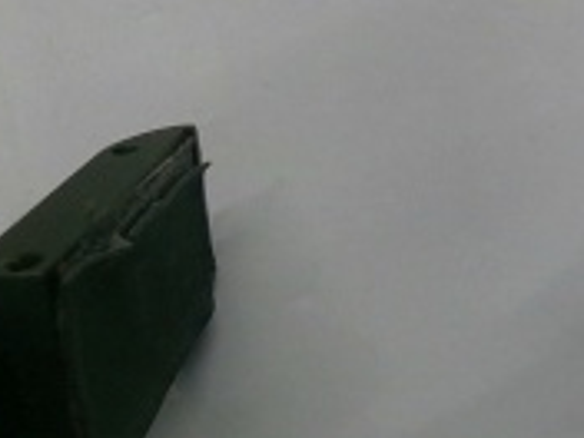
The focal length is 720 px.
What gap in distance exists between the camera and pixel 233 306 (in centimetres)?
10.8

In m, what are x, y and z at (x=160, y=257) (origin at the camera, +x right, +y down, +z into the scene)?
(-0.014, 0.004, 0.084)

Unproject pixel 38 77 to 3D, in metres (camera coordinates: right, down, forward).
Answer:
(-0.041, -0.024, 0.130)

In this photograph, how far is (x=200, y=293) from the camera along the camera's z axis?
0.102 m

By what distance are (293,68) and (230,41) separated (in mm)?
13

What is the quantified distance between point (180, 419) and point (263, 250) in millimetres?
26

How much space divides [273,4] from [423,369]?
6.9 centimetres

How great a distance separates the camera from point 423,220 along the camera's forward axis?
0.108 m

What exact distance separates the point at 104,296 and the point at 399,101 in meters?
0.062

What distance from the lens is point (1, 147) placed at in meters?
0.126

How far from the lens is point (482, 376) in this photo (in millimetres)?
98

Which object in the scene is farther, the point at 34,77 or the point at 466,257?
the point at 34,77

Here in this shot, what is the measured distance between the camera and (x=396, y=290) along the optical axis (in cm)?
10.5

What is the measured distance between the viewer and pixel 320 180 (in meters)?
0.114

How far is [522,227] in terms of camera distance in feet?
0.344

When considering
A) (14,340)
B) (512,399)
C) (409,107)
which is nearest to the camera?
(14,340)

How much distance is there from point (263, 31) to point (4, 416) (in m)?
0.078

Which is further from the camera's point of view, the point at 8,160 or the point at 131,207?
the point at 8,160

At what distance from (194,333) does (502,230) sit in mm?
46

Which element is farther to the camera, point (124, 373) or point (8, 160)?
point (8, 160)

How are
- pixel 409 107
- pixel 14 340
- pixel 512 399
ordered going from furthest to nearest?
pixel 409 107 → pixel 512 399 → pixel 14 340

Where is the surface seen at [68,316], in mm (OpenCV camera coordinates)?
(-19, 8, 68)

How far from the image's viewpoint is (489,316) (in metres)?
0.101
